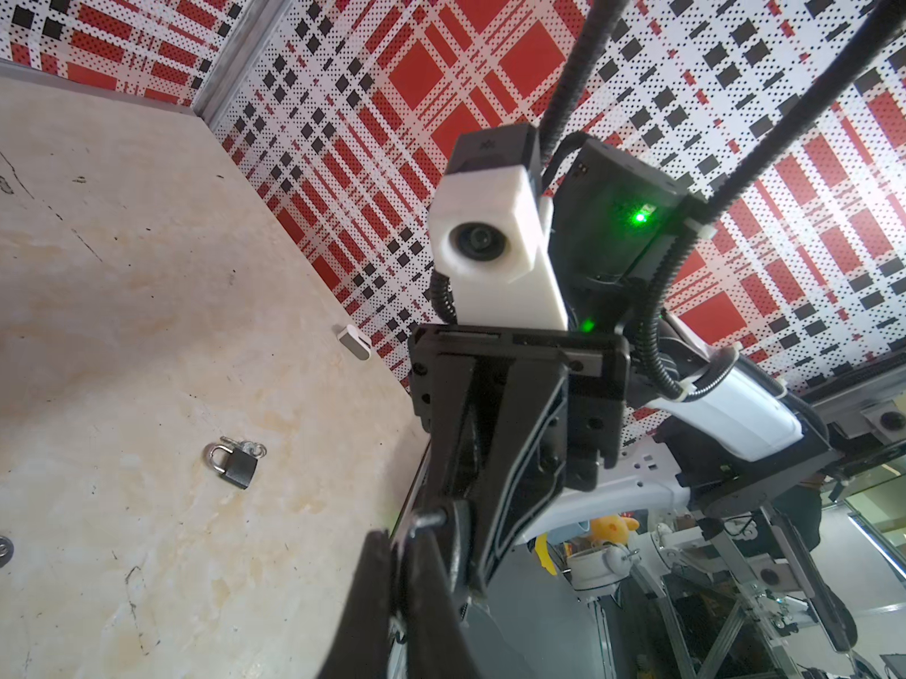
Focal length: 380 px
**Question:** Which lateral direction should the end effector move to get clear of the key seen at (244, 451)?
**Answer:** right

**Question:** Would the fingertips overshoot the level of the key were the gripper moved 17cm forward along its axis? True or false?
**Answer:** false

